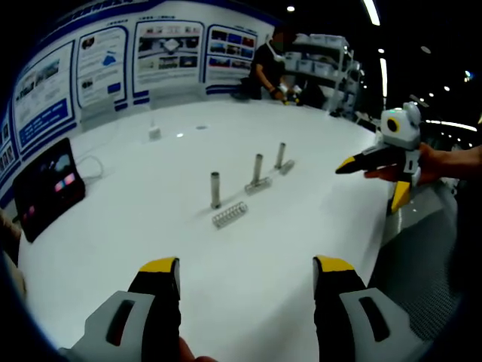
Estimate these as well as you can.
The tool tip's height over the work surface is 59 millimetres.
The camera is 175 millimetres above the work surface.
